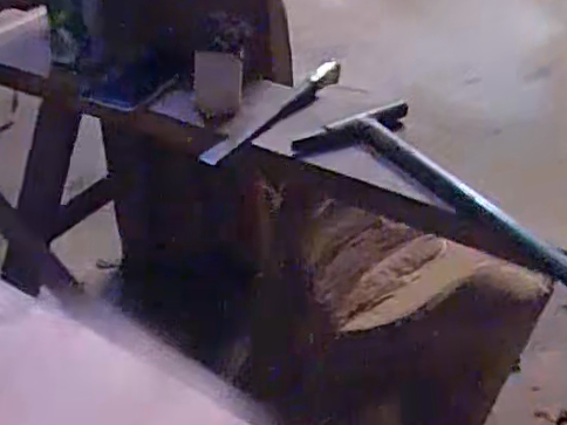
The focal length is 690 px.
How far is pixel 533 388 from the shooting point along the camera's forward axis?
1133 millimetres

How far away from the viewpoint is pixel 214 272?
32.18 inches

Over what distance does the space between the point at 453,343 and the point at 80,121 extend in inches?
20.27

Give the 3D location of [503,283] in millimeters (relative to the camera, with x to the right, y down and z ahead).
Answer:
(249, 81, 777)

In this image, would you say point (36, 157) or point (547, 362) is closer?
point (36, 157)

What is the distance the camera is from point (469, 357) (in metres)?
0.847

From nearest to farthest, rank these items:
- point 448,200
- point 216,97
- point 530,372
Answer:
1. point 448,200
2. point 216,97
3. point 530,372

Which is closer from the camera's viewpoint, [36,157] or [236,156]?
[236,156]

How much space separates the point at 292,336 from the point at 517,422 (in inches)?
18.33

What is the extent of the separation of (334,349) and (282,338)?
63mm

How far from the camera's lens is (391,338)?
2.725ft

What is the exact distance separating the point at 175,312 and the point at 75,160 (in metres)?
0.216

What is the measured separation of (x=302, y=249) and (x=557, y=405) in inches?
22.30

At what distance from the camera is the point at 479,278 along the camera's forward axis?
778mm

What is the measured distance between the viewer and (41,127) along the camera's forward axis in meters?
0.831

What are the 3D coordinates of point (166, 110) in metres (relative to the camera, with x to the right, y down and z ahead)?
(-0.136, -0.120, 0.816)

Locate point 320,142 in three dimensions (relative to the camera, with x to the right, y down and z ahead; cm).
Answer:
(4.1, -7.8, 76.1)

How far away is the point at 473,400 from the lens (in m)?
0.877

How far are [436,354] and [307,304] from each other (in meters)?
0.170

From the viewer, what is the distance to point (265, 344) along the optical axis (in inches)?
33.34

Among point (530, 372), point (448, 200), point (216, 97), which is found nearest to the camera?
point (448, 200)

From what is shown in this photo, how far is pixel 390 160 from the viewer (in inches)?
28.35
